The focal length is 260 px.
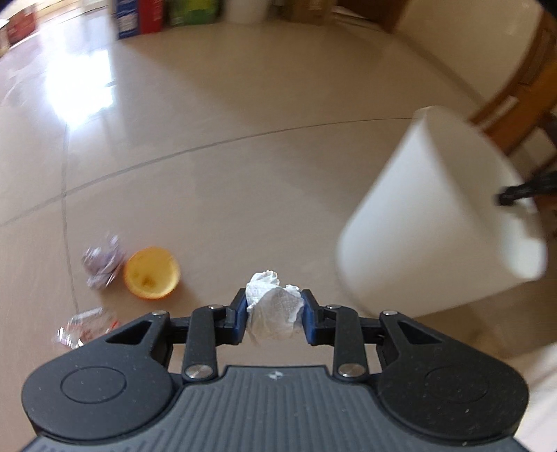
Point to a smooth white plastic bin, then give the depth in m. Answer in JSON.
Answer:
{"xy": [438, 222], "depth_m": 0.212}

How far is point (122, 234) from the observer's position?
370mm

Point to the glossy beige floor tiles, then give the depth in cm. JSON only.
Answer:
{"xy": [243, 167], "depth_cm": 48.6}

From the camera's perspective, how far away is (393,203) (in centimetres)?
27.0

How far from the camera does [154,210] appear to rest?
0.40 m

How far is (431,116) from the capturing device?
10.13 inches

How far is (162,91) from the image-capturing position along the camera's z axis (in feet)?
1.83

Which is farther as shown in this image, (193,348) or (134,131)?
(134,131)

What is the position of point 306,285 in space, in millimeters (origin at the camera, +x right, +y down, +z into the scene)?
(48, 83, 397)

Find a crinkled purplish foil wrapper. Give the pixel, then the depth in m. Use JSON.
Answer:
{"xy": [102, 266], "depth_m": 0.310}

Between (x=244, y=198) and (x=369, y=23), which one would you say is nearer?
(x=244, y=198)

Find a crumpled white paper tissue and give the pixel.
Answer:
[273, 305]

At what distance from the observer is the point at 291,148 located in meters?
0.54

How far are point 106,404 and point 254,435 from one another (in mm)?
35

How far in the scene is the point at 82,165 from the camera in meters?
0.41

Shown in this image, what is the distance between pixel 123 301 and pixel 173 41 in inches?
36.25

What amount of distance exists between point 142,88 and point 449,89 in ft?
5.67

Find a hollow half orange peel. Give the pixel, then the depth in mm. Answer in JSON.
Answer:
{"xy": [152, 273], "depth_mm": 329}

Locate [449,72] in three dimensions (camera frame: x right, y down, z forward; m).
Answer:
(1.342, -1.231, 1.373)

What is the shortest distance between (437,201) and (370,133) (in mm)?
516

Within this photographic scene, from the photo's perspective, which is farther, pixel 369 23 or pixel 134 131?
pixel 369 23

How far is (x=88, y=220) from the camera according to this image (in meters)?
0.36
